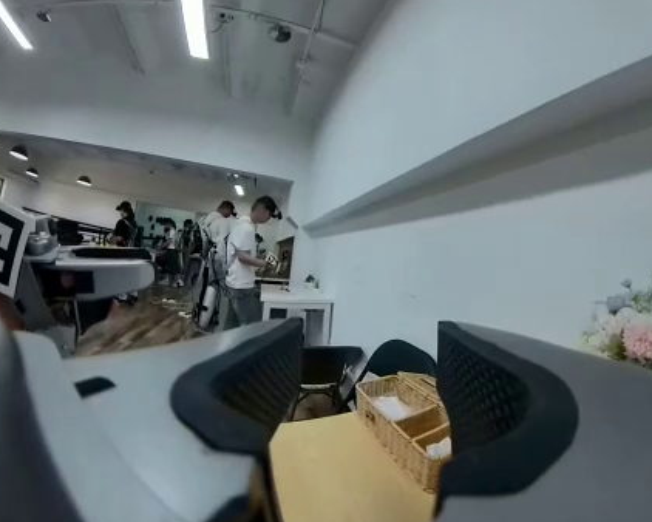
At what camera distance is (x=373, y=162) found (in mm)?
1093

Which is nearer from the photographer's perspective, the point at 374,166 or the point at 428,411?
the point at 428,411

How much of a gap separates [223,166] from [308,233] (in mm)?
1524

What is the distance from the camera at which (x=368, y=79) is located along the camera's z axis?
4.134 ft

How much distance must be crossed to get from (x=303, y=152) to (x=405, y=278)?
2863 mm

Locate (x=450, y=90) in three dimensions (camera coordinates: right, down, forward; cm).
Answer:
(38.8, -54.2, 54.6)

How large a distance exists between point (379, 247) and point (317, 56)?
2.08 m

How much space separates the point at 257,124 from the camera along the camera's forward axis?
305.7 centimetres

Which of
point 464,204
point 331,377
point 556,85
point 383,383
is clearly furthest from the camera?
point 331,377

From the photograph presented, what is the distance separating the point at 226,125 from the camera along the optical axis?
2952mm

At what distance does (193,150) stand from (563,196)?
12.323 ft

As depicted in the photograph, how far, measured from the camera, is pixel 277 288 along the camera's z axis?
2474 millimetres

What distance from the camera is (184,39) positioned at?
1927 mm

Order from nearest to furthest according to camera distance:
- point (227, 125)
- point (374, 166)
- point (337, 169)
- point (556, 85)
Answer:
point (556, 85)
point (374, 166)
point (337, 169)
point (227, 125)

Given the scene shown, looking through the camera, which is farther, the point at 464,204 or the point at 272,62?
the point at 272,62

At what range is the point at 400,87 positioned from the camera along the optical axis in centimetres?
85.5

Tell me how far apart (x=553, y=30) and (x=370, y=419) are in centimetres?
99.9

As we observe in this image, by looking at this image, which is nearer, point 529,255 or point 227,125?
point 529,255

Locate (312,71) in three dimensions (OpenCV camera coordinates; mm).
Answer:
(-229, -2049, 2063)

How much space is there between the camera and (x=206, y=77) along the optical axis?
270.1 centimetres

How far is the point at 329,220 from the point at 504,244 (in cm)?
176.5

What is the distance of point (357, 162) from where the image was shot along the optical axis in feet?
4.31

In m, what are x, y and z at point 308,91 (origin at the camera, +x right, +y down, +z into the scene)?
(-0.301, -2.082, 2.457)
